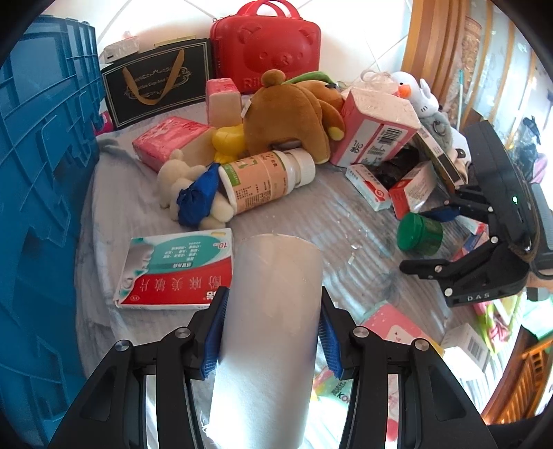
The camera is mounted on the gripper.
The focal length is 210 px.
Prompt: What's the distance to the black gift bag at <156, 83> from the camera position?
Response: 35.3 cm.

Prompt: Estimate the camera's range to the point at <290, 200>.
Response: 23.9 cm.

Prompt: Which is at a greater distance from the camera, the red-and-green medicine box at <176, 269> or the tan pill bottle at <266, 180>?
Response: The tan pill bottle.

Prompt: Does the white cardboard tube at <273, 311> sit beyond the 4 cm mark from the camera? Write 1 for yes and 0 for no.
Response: 1

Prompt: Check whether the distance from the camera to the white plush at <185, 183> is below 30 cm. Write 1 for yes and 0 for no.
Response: 1

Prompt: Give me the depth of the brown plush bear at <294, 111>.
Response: 19.0 cm.

